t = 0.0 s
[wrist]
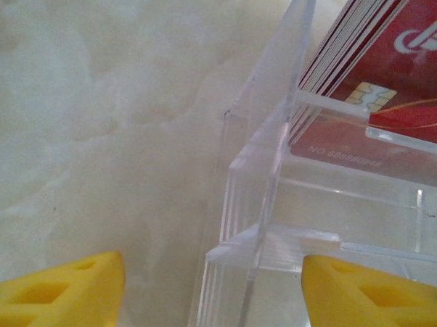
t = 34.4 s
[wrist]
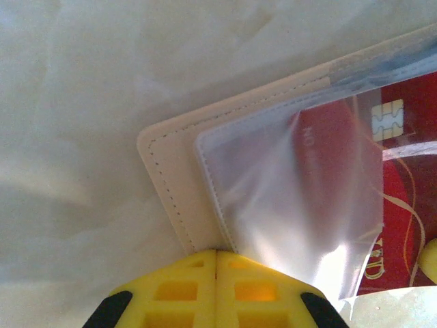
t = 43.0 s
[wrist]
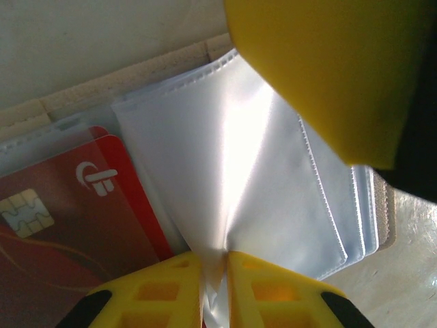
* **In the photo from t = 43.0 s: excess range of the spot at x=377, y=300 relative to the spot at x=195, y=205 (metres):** 0.065
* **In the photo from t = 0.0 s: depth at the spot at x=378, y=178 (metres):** 0.139
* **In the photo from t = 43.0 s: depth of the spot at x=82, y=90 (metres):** 0.069
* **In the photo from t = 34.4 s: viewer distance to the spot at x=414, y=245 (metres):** 0.105
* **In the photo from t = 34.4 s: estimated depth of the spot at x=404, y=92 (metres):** 0.086
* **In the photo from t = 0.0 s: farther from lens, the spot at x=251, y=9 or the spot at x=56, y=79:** spot at x=251, y=9
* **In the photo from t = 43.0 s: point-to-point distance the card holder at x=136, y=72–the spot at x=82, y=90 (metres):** 0.015
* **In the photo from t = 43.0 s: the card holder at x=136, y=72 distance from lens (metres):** 0.072
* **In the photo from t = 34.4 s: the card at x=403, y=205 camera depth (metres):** 0.098
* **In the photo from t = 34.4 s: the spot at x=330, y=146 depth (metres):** 0.087
